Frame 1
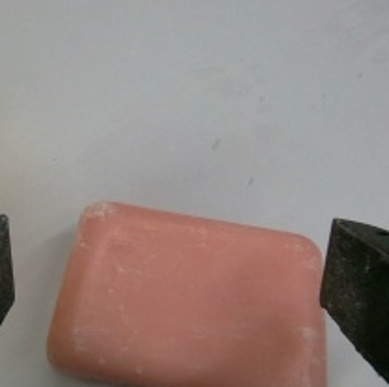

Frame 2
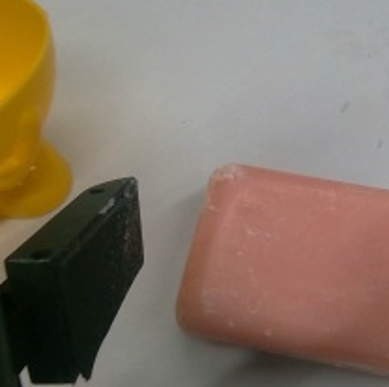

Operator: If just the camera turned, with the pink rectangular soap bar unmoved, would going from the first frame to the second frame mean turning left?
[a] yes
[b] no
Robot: a
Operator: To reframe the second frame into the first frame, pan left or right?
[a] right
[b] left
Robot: a
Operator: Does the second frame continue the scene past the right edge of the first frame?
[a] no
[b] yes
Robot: a
